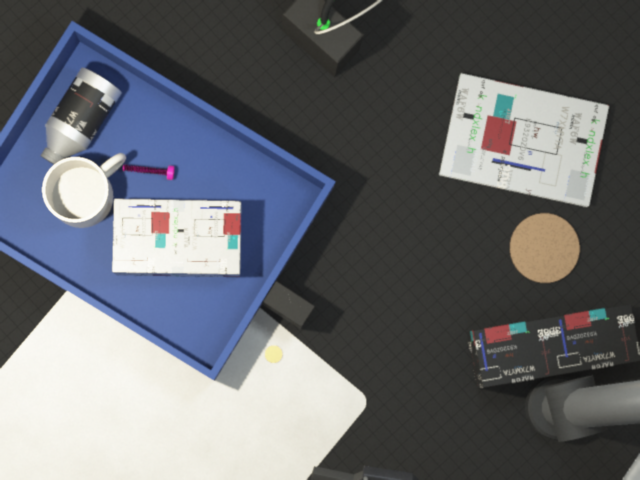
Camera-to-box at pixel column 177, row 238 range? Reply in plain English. Estimated at 2.22 m.
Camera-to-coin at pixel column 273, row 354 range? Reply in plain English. Estimated at 2.28 m.
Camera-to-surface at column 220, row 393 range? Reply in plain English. Estimated at 2.28 m.
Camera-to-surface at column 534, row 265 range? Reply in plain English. Estimated at 2.30 m.
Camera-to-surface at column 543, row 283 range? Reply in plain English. Estimated at 2.31 m.
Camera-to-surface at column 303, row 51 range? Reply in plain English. Estimated at 2.32 m.
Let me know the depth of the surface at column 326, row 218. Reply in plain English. It's 2.30 m away.
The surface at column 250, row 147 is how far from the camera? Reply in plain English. Maybe 2.31 m.
